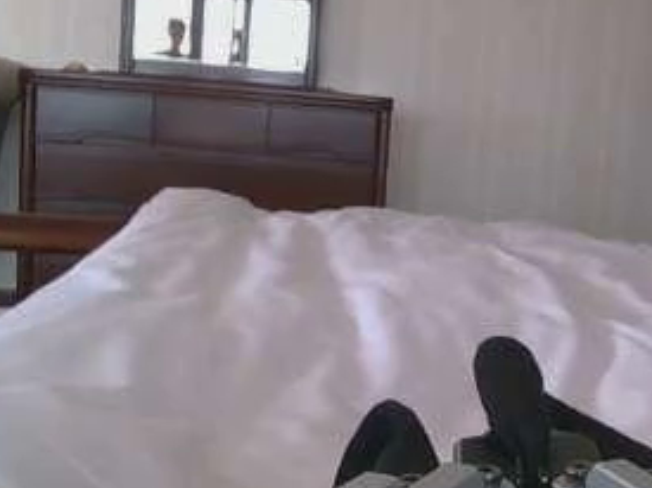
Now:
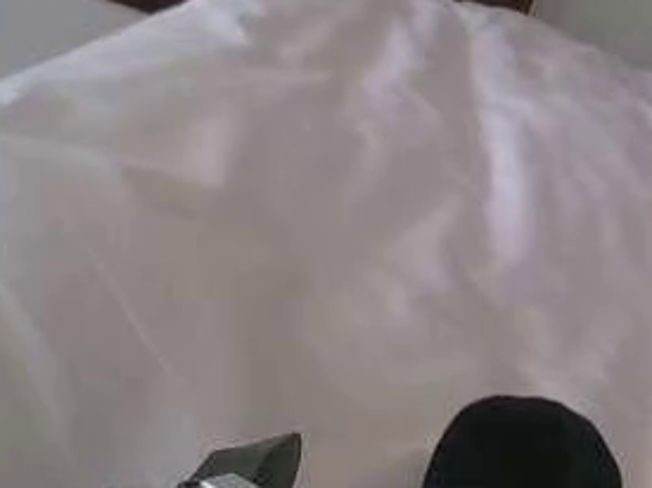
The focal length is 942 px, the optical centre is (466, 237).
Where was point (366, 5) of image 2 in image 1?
[224, 236]
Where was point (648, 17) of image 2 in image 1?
[495, 180]
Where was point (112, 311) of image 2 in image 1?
[65, 470]
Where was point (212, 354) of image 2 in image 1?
[148, 484]
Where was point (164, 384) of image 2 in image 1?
out of view
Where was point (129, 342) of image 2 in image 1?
[83, 485]
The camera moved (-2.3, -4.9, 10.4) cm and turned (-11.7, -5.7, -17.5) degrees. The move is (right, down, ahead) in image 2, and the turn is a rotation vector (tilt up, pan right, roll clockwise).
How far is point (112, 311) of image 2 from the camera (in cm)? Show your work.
In image 1: (65, 470)
Lens distortion: small
Corrected for the turn = (65, 470) rotated by (11.7, 5.7, 17.5) degrees = (156, 161)
Shift in y = 161 - 311 = -150 px
Pixels from centre = 161 - 237 = -76 px
Depth = (focal length * move down - pixels from centre * move ahead) / shift = (942 * (-4.9) - (-76) * 10.4) / (-150) = (-4615.8 - (-790.4)) / (-150) = -3825.4 / (-150) = 25.5 cm
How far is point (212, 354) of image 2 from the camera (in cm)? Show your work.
In image 1: (148, 484)
Lens distortion: small
Corrected for the turn = (148, 484) rotated by (11.7, 5.7, 17.5) degrees = (226, 198)
Shift in y = 198 - 354 = -156 px
Pixels from centre = 198 - 237 = -39 px
Depth = (focal length * move down - pixels from centre * move ahead) / shift = (942 * (-4.9) - (-39) * 10.4) / (-156) = (-4615.8 - (-405.6)) / (-156) = -4210.2 / (-156) = 27.0 cm
